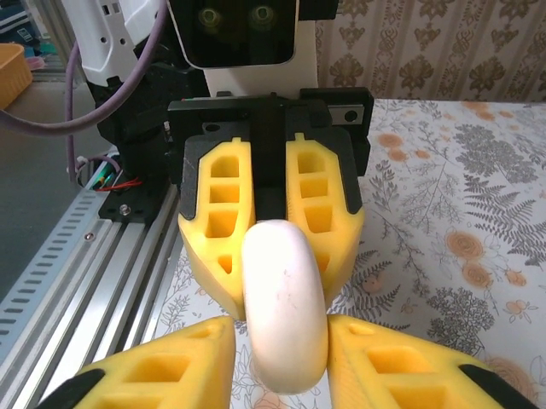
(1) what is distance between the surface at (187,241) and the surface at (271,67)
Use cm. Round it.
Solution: 9 centimetres.
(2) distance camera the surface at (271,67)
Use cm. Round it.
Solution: 15 centimetres.
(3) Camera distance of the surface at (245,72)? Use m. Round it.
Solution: 0.15 metres.
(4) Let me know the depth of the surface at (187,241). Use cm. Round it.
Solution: 11 centimetres.
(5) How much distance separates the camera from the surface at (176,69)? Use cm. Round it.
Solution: 25 centimetres.
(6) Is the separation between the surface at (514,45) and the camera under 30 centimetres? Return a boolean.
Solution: False
